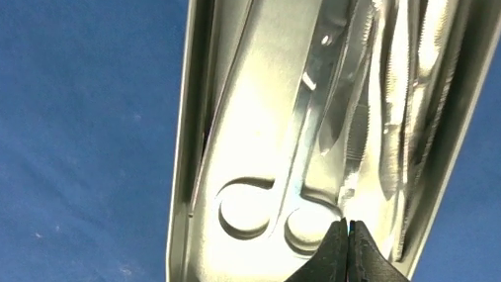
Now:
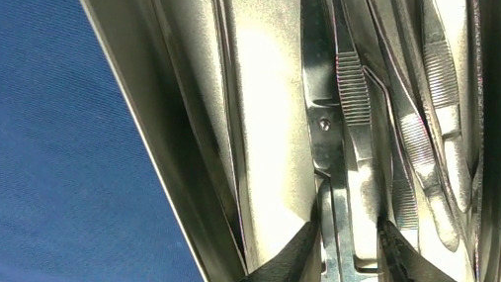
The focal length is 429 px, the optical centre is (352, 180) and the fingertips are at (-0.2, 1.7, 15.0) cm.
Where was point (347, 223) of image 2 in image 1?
[307, 144]
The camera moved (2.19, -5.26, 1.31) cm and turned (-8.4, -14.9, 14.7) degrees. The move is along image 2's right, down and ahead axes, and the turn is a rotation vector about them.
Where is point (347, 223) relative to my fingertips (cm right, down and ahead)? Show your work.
Same point in image 1: (307, 144)
Lens distortion: small
Without the rotation = (307, 144) rotated by (8.4, 14.9, -14.7) degrees = (402, 78)
Disparity in y = 78 − 223 = -145 px
Pixels from centre = 78 − 180 = -102 px
Depth = (focal length × move down − pixels from centre × move ahead) ÷ disparity = (429 × (-5.26) − (-102) × 1.31) ÷ (-145) = (-2256.54 − (-133.62)) ÷ (-145) = -2122.92 ÷ (-145) = 14.6 cm
Right of the camera = (x − centre x) × depth ÷ focal length = (347 − 352) × 14.6 ÷ 429 = -0.2 cm
Down from the camera = (y − centre y) × depth ÷ focal length = (223 − 180) × 14.6 ÷ 429 = 1.5 cm
From the fingertips = (right, down, depth) − fingertips = (-0.2, 1.5, 14.6) − (-0.2, 1.7, 15.0) = (0.0, -0.2, -0.4) cm
Between the fingers? yes
